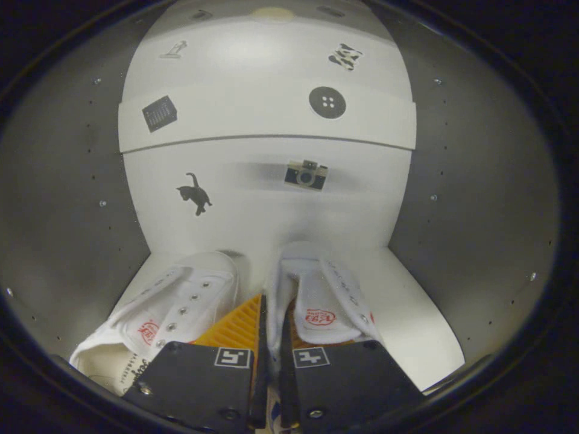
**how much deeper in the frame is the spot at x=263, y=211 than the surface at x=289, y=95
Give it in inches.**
2.3 inches.

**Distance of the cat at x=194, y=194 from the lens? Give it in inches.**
7.4 inches.

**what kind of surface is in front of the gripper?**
White surface with dark picture stickers

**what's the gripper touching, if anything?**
Looks like a white shoe

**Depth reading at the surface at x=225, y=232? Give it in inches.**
8.5 inches.

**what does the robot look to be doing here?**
It seems to be picking up or placing a pair of white shoes.

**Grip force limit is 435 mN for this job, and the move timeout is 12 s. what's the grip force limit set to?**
The grip force limit is 435 mN.

